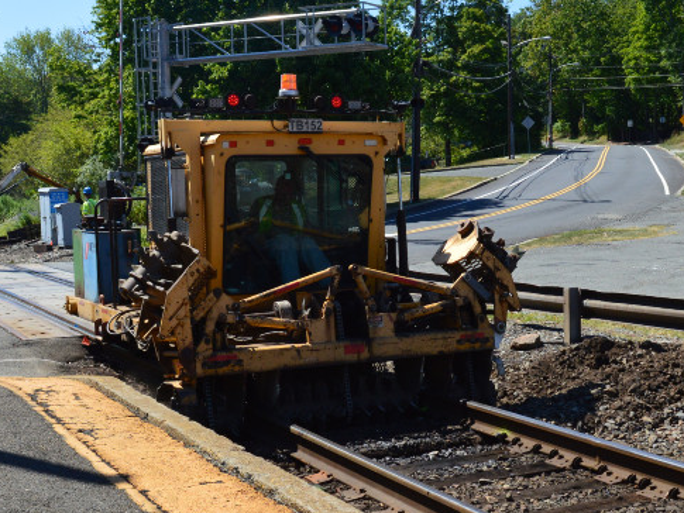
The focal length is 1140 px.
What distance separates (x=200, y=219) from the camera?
10.2m

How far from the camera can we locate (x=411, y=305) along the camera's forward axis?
1062 centimetres

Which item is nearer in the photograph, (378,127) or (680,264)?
(378,127)

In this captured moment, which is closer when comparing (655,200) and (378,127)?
(378,127)

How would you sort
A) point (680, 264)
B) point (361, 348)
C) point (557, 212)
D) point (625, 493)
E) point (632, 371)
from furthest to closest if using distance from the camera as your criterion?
point (557, 212) > point (680, 264) > point (632, 371) > point (361, 348) > point (625, 493)

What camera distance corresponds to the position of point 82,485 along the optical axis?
25.0ft

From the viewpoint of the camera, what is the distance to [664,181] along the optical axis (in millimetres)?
49592

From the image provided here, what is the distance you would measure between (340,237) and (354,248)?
0.64ft

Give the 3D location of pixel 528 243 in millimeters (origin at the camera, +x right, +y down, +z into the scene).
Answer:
(4972, -356, 30291)

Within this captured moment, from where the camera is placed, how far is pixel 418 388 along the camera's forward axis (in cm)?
1049

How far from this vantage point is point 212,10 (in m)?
50.0

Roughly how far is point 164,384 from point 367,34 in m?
14.7

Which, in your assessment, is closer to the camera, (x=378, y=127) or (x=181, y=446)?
(x=181, y=446)

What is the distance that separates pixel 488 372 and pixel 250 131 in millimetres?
3164

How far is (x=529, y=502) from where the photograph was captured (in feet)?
25.4

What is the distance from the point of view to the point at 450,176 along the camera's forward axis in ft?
199

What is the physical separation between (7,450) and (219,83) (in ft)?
132

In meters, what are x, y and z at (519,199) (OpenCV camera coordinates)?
(7.28, -2.33, 46.55)

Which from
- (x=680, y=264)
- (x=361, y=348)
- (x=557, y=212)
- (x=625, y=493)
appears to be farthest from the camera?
(x=557, y=212)

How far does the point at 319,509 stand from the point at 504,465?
7.01 feet

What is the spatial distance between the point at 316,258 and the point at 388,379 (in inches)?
52.5

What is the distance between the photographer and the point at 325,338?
960 cm

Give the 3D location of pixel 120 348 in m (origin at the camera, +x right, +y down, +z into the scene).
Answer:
(-2.42, 1.02, 12.60)
